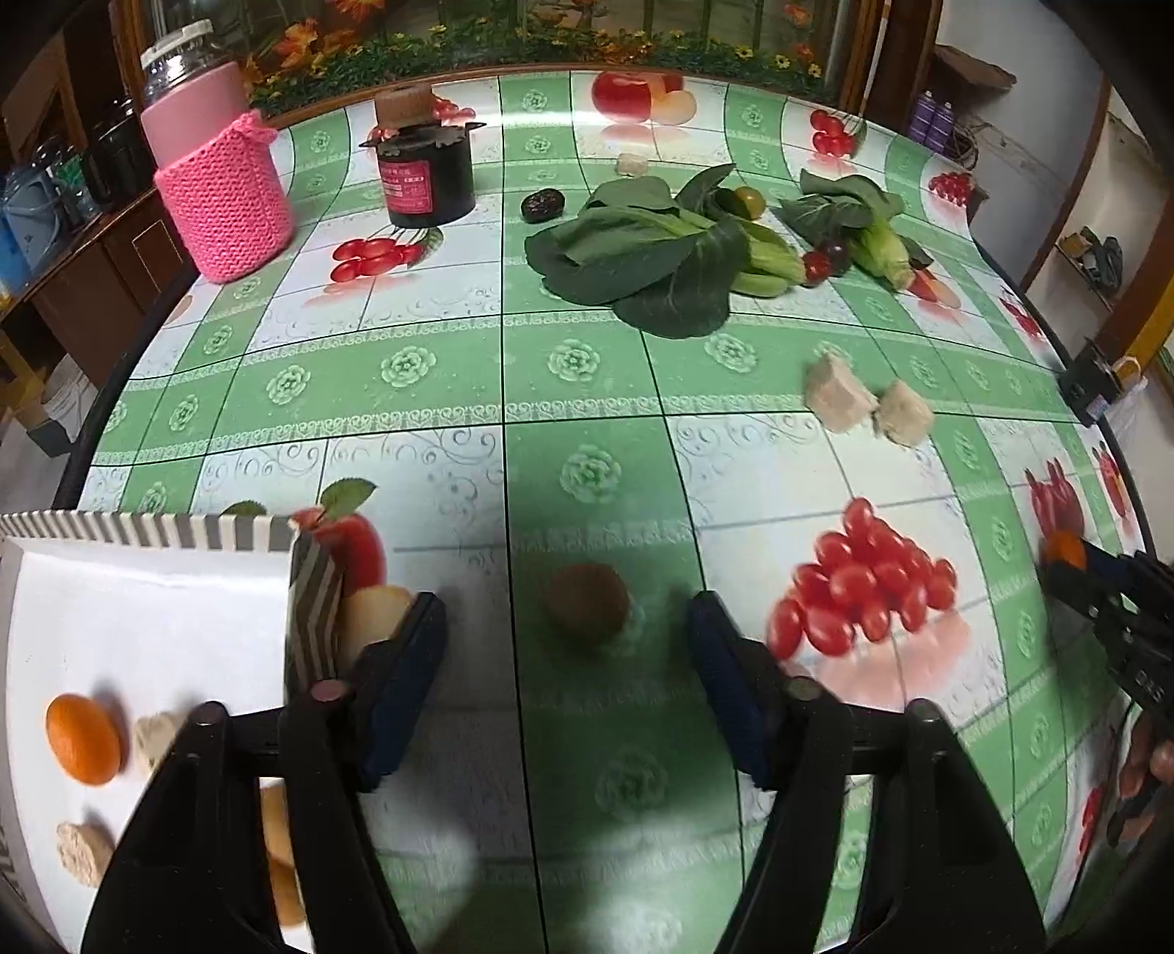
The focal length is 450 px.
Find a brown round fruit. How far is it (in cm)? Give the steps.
Location: (585, 594)
Edge pixels: (548, 585), (627, 615)
Size in the image = √((627 − 548)² + (615 − 585)²) = 85 px
Real size ≈ 2.2 cm
Distance from the camera = focal length × real size ÷ size in the image = 450 × 2.2 ÷ 85 = 11.6 cm
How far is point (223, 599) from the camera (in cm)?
11.5
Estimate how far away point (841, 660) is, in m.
0.117
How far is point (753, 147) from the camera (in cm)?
29.9
